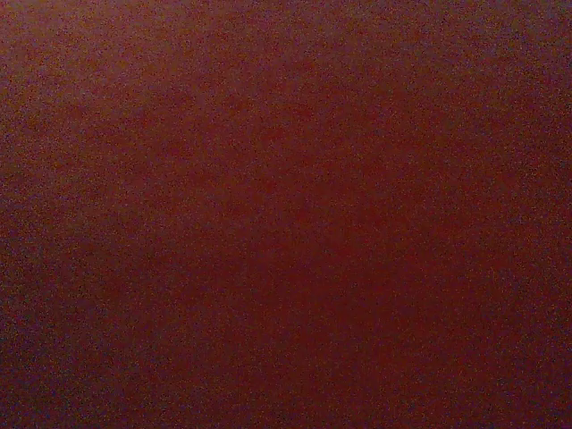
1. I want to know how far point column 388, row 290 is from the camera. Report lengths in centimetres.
2.7 cm
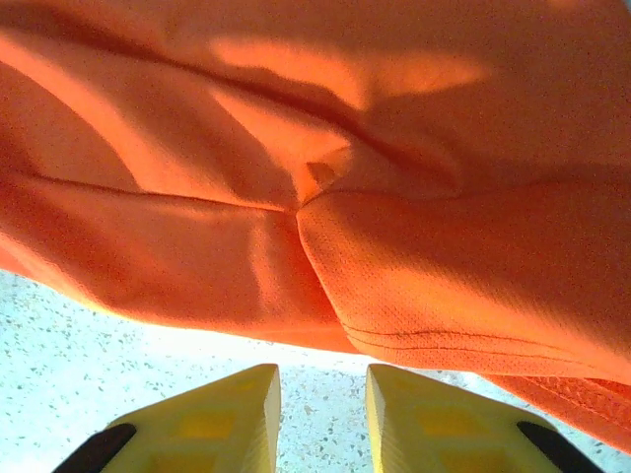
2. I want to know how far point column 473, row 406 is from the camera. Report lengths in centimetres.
6.9 cm
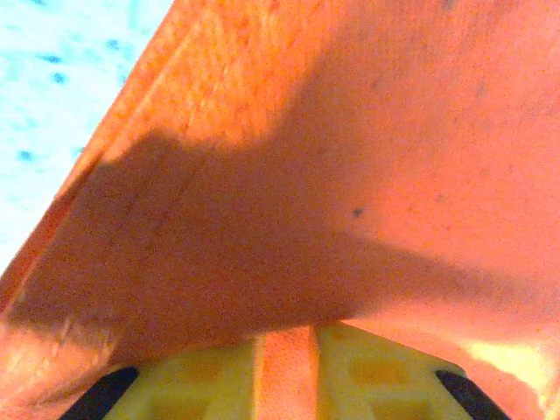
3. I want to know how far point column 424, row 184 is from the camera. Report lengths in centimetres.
8.7 cm
